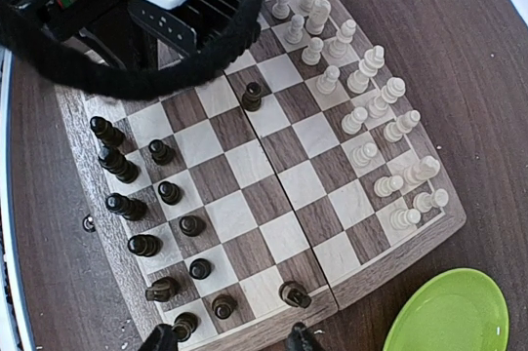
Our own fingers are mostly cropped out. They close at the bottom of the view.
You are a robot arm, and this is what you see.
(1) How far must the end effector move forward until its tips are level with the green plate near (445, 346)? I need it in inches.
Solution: around 3.0 inches
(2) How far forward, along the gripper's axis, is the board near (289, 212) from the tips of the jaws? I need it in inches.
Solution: around 5.6 inches
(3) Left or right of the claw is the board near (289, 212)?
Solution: right
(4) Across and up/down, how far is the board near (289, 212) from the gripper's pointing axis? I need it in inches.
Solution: right: 1.8 inches / down: 1.7 inches
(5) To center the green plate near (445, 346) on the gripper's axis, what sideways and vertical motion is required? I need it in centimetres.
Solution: right: 19.9 centimetres / down: 15.8 centimetres
